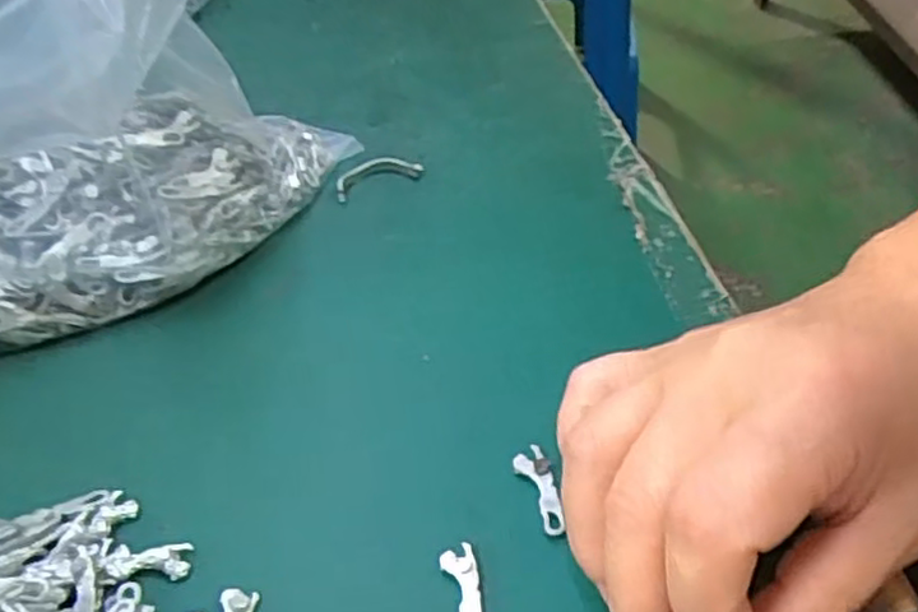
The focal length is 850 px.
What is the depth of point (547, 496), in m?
0.25
